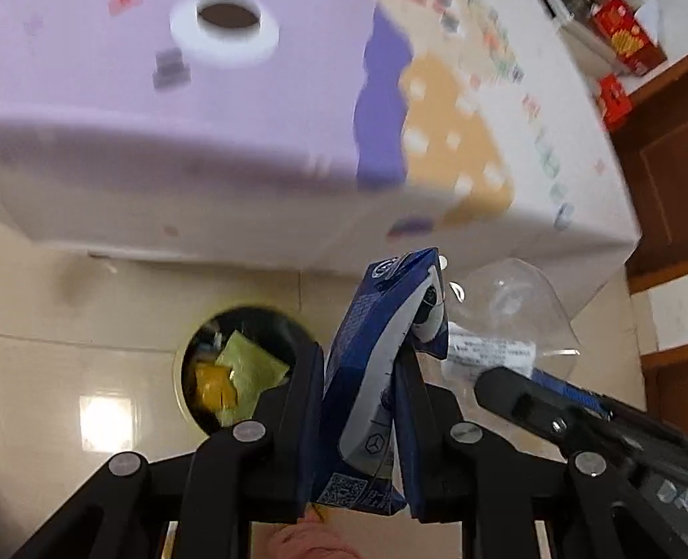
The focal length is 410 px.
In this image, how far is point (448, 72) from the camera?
0.270 metres

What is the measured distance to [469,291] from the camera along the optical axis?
0.172 m

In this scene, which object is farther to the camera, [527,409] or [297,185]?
[297,185]

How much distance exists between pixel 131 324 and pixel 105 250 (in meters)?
0.485

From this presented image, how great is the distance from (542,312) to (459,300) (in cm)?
4.0

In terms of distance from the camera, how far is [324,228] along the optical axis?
10.87 inches

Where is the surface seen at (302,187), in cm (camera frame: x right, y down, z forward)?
(-2.3, -5.1, 22.3)

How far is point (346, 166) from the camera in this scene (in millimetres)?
209

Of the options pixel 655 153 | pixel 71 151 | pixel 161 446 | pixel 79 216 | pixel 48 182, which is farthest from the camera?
pixel 655 153

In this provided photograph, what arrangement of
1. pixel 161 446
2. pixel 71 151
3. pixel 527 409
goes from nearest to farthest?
1. pixel 527 409
2. pixel 71 151
3. pixel 161 446

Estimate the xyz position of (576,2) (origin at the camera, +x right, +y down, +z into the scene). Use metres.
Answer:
(1.134, -1.324, 1.402)

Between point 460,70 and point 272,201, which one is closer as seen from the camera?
point 272,201

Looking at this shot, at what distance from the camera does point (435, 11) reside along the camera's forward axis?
296mm

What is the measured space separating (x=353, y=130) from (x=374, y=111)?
23 mm

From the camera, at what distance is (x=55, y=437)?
1.937 feet

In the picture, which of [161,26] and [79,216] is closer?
[161,26]

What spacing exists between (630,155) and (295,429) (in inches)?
93.93

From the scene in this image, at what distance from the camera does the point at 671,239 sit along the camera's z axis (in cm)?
154.3

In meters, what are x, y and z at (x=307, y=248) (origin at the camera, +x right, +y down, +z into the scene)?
(-0.028, -0.024, 0.314)

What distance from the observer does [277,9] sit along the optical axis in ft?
0.714

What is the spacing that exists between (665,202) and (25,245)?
2.476 meters

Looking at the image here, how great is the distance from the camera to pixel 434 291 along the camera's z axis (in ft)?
0.432

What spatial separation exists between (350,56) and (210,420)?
1.985 ft
